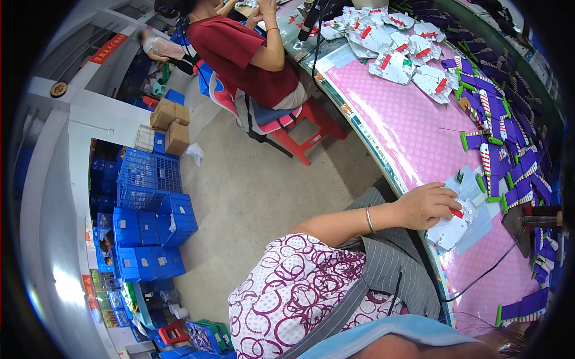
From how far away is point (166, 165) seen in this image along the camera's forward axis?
1.97m

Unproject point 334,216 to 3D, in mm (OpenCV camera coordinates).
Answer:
(81, 65, 353)

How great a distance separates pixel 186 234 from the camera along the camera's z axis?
1749 millimetres

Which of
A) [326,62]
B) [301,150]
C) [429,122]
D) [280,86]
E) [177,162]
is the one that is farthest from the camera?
[177,162]

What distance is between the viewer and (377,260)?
232 millimetres

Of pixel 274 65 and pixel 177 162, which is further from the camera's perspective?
pixel 177 162

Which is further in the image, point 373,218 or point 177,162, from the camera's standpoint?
point 177,162

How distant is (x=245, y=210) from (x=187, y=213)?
79.4 centimetres

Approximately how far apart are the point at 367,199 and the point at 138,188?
2.35 meters

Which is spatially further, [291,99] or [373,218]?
[291,99]

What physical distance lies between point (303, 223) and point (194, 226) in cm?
180.9

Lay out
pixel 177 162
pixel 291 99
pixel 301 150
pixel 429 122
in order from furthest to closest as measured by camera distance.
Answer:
pixel 177 162 → pixel 301 150 → pixel 291 99 → pixel 429 122

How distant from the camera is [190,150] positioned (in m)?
1.78

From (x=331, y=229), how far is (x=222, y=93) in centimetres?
70.3

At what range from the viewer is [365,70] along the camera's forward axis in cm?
39.6

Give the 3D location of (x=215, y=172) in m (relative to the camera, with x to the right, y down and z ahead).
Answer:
(-0.768, -0.113, 1.709)

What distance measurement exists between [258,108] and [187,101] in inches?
90.81

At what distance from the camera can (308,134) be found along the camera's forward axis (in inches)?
51.20

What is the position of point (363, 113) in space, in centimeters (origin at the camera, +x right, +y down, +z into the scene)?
(16.4, -16.4, 38.8)

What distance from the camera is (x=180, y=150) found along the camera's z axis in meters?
2.08

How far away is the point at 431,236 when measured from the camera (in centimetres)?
27.0

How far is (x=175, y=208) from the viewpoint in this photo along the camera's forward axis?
65.70 inches

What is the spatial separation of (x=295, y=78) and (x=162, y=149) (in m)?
2.18
